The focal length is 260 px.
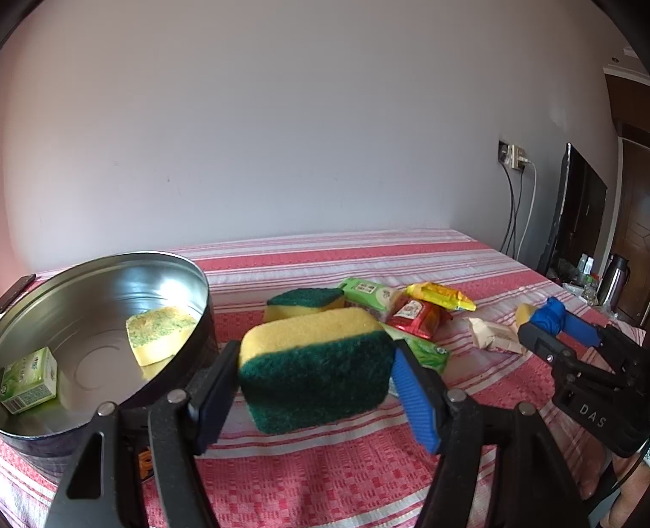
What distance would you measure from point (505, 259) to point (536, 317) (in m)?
0.404

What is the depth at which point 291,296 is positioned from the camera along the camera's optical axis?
8.67 inches

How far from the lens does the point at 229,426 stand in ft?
0.460

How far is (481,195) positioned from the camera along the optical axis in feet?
2.169

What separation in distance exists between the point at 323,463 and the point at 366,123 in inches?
21.92

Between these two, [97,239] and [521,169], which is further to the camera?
[521,169]

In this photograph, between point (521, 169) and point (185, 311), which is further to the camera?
point (521, 169)

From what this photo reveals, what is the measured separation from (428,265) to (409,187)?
9.84 inches

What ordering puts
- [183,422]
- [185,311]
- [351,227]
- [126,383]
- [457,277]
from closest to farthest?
[183,422] < [126,383] < [185,311] < [457,277] < [351,227]

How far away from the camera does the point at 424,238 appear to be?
21.46 inches

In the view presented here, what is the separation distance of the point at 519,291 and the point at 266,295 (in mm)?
387

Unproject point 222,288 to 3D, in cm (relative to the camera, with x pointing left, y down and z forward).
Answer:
(13.2, 3.0, 31.6)

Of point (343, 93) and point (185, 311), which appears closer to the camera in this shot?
point (185, 311)

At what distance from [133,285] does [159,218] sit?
0.231 metres

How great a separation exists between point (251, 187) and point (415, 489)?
49.7 centimetres

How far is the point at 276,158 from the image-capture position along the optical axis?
461 mm

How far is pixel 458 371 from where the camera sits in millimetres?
191

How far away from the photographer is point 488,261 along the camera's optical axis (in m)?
0.446

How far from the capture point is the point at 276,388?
0.291ft

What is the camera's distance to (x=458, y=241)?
556mm

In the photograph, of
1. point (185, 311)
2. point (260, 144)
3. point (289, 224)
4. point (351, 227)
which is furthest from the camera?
point (351, 227)

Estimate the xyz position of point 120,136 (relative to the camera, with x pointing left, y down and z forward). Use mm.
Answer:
(382, -249, 335)

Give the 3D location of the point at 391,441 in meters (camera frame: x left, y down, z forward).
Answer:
(-0.044, 0.113, 0.134)
